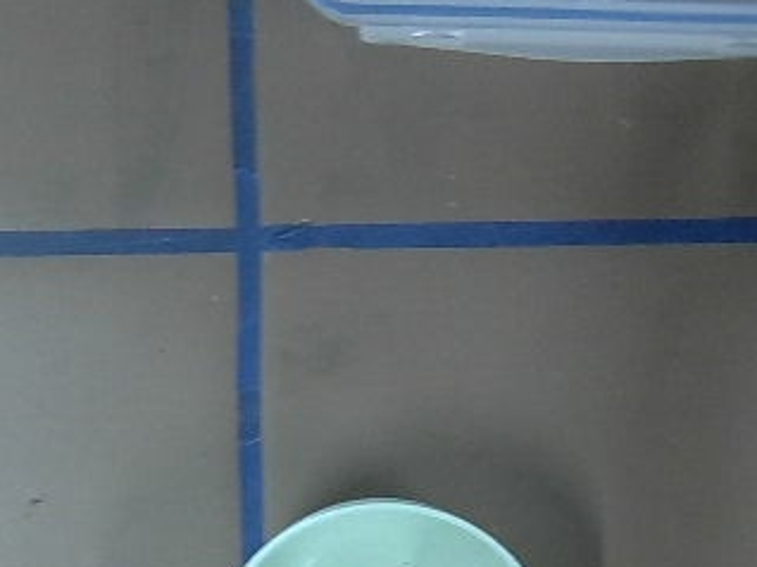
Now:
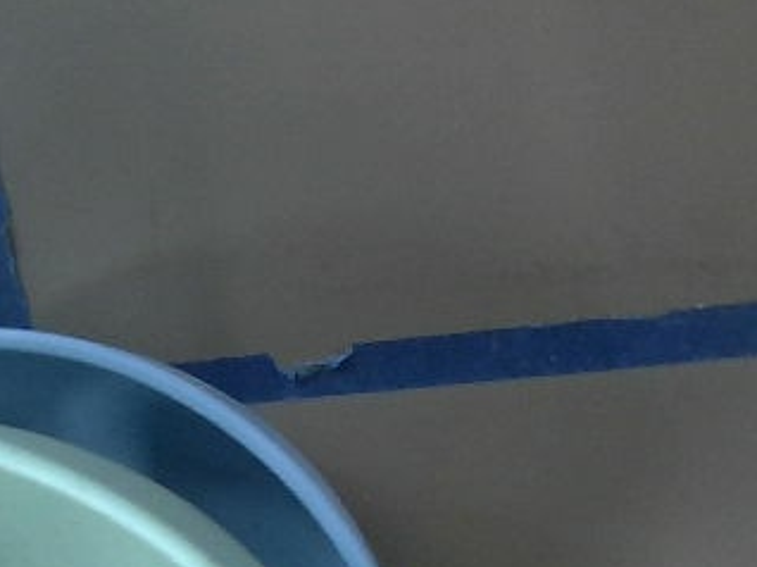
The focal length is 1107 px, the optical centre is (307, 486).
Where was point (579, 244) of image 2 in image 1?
out of view
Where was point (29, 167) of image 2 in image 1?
out of view
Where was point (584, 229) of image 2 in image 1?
out of view
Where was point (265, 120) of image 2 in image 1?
out of view
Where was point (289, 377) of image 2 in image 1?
out of view
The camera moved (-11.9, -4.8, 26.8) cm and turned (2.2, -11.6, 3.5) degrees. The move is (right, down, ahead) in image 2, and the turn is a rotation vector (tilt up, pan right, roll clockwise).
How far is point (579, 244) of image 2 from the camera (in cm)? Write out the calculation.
Same point in image 1: out of view, so can't triangulate
Estimated depth ~ 20.5 cm
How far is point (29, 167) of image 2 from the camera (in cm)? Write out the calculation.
Same point in image 1: out of view, so can't triangulate
Estimated depth ~ 22.0 cm
